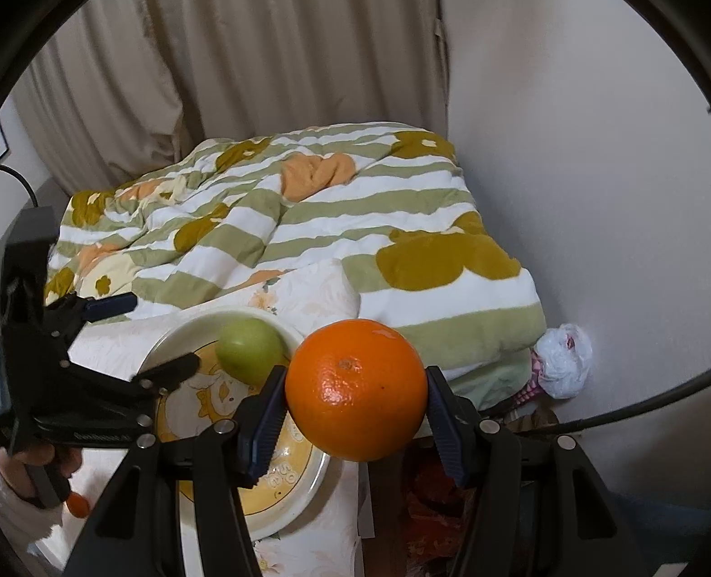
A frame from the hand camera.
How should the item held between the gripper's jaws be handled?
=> Grip it gently but securely around its sides so that it is neither bruised nor dropped.
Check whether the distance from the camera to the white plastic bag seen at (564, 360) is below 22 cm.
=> No.
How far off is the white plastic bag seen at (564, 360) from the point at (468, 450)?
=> Around 55.8 cm.
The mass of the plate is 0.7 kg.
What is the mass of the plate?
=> 0.7 kg
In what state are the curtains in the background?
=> Drawn closed
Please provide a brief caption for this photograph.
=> Robotic grippers and fruit beside a bed
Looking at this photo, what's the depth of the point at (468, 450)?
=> Around 6.3 cm.
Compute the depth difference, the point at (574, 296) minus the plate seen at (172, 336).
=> Around 24.5 cm.
